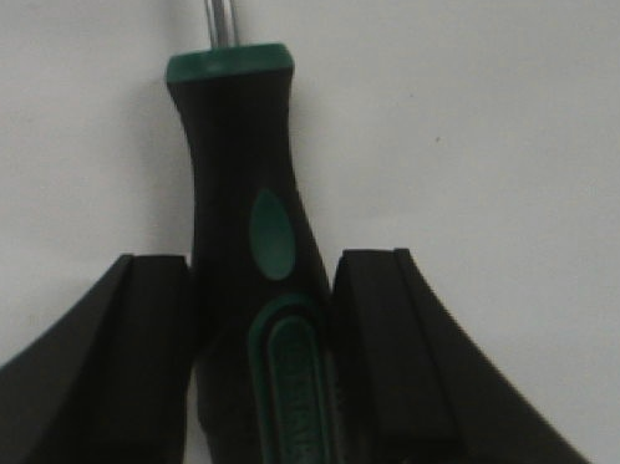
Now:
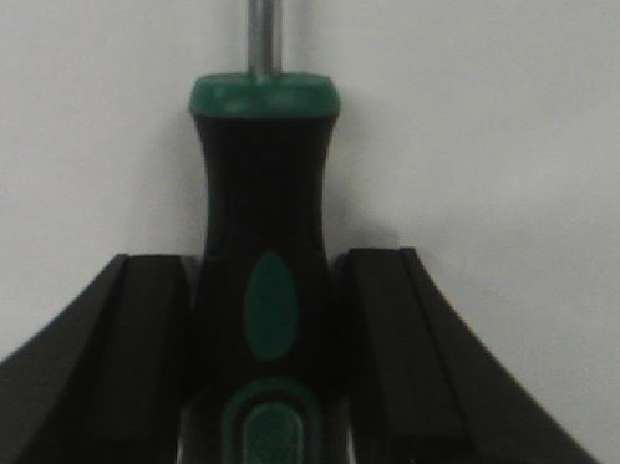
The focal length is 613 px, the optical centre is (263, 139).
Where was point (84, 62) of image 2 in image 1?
[76, 130]
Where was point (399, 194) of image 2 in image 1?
hidden
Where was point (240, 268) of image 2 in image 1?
moved
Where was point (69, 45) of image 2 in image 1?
[68, 112]
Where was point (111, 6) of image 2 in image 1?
[115, 91]
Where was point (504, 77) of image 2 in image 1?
[406, 224]
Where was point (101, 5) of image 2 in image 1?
[106, 87]
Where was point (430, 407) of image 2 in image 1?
on the gripper
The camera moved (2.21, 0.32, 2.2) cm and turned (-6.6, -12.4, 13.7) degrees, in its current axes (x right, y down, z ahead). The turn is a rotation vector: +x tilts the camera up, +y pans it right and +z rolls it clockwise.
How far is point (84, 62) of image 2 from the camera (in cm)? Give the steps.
In image 1: (76, 130)
Lens distortion: small
With the camera's turn undone = (76, 130) rotated by (6.6, 12.4, -13.7) degrees = (207, 89)
Shift in x = 207 - 84 = 123 px
Pixels from centre = 207 - 263 = -56 px
Depth = (focal length * move right - pixels from centre * move ahead) / shift = (613 * 2.21 - (-56) * 2.2) / 123 = (1354.73 - (-123.2)) / 123 = 1477.93 / 123 = 12.0 cm
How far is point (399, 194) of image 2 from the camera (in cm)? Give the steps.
In image 1: hidden, so can't triangulate
Depth ≈ 12.4 cm
